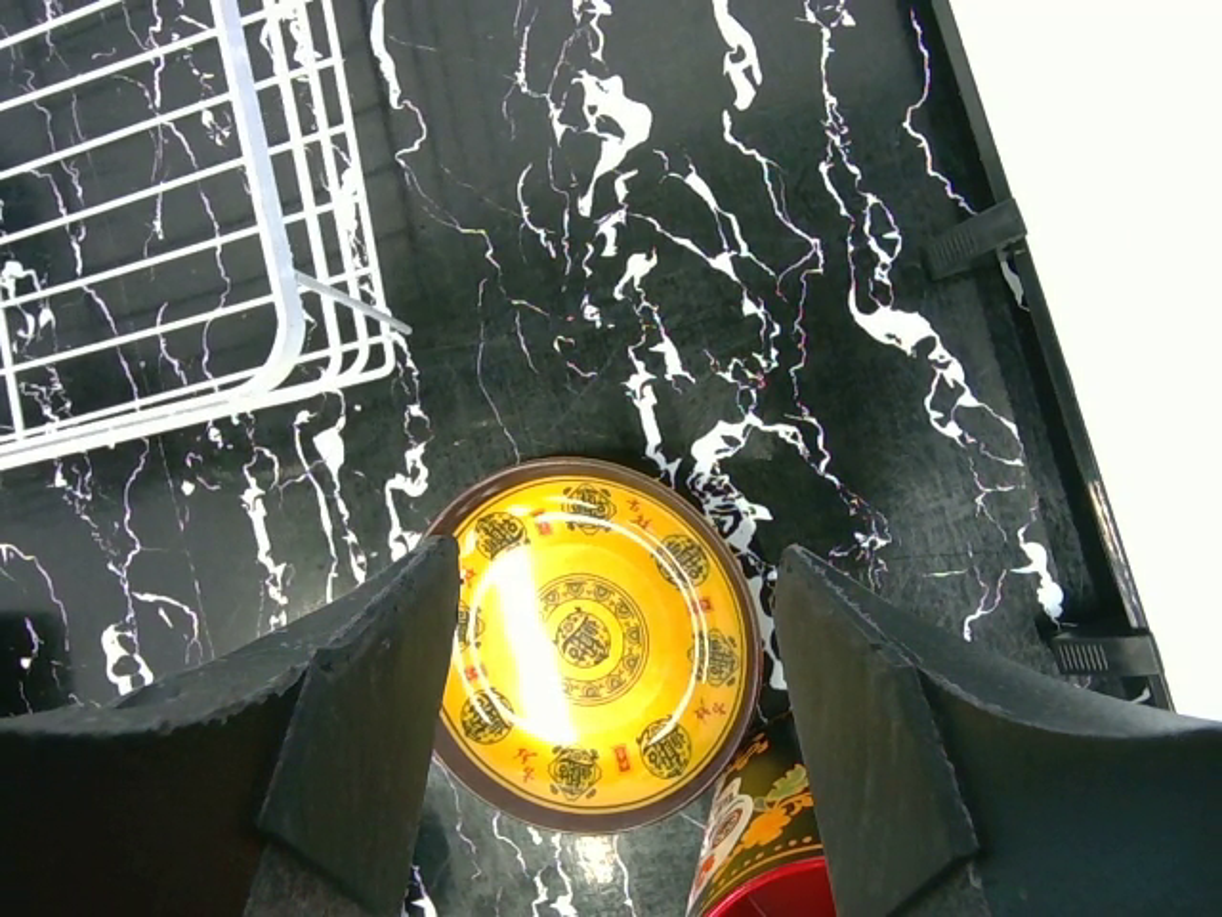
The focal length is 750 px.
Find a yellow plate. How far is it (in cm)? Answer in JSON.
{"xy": [600, 688], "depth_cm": 30.9}
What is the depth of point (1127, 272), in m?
0.24
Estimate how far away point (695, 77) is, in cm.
29.5
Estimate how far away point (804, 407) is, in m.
0.29
